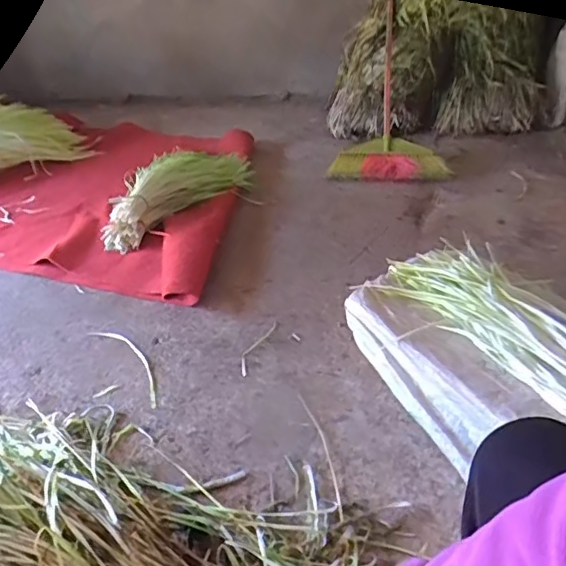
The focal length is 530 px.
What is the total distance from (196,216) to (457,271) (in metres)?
0.830

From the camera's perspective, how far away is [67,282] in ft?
4.769

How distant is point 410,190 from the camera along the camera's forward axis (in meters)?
1.639

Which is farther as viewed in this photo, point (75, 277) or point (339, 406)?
point (75, 277)

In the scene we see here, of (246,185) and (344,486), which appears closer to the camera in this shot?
(344,486)

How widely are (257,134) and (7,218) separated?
127.3cm

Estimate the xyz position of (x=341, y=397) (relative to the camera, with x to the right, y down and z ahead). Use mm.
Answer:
(114, 223, 1036)

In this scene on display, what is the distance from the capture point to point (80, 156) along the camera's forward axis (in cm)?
220.8

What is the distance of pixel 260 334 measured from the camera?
121.4 cm

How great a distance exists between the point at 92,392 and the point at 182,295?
31.1 cm

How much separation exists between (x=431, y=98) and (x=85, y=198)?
1254 mm

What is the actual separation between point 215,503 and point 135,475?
15.5cm

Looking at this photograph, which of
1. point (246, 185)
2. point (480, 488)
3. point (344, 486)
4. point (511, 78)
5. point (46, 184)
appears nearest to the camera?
point (480, 488)

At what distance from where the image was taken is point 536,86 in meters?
1.312

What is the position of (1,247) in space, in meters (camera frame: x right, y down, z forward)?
(-0.853, -0.107, 1.611)

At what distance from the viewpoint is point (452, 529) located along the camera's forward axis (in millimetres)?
810

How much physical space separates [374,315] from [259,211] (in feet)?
2.509

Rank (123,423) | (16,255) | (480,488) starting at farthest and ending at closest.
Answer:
(16,255) > (123,423) > (480,488)

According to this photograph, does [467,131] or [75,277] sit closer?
[75,277]

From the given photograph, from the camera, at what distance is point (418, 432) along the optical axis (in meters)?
0.961

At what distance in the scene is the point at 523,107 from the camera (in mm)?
1442

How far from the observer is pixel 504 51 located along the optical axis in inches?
52.02

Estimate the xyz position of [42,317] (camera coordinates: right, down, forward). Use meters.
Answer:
(-0.595, 0.085, 1.321)
